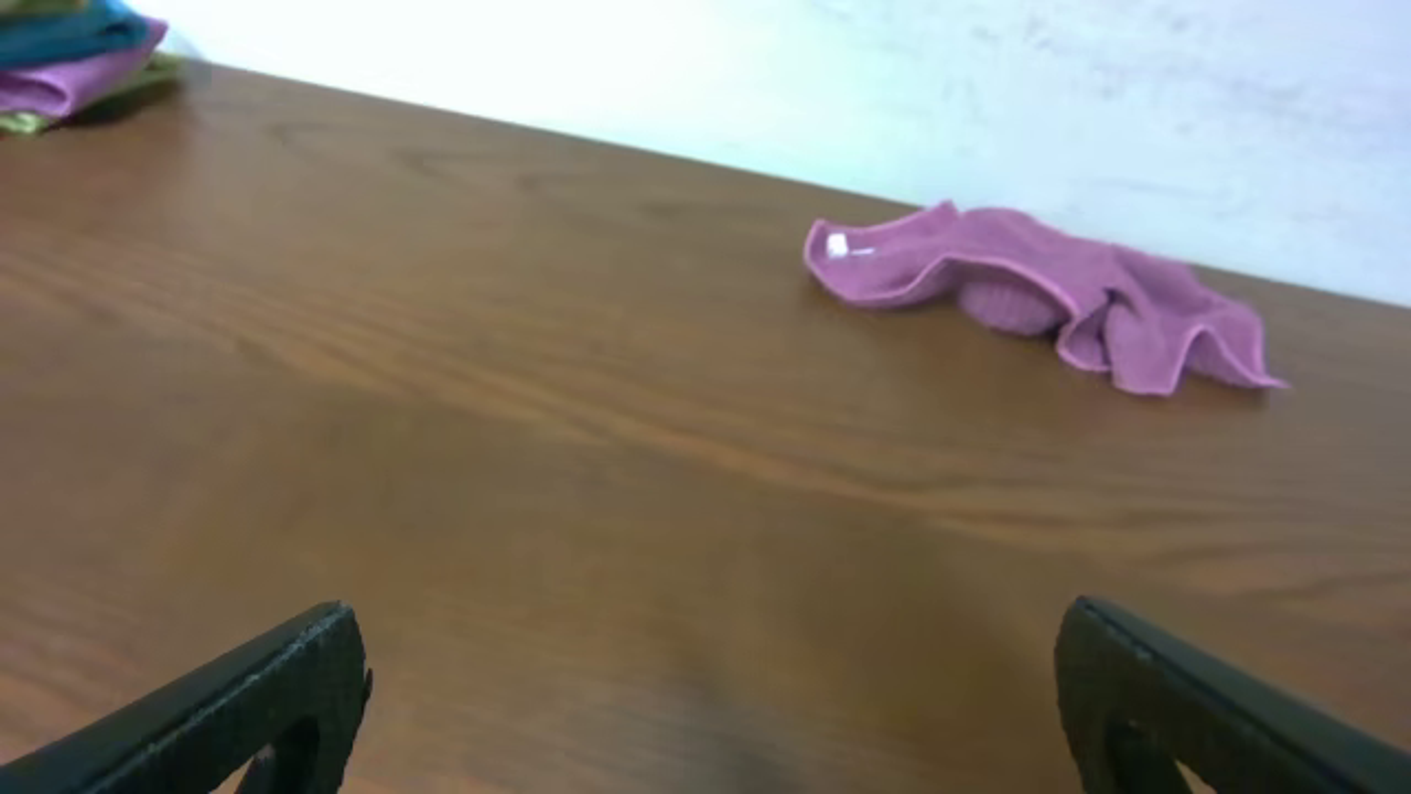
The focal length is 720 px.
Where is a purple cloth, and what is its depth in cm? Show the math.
Location: (1037, 279)
Opposite edges: (816, 221), (1262, 361)
Span in the image = sqrt((1262 - 816)^2 + (361 - 221)^2) = 467 px
Real span: about 29.4 cm
Distance = focal length * real span / span in the image = 720 * 29.4 / 467 = 45.3 cm
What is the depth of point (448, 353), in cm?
37.4
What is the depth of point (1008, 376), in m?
0.42
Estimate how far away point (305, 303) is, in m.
0.39
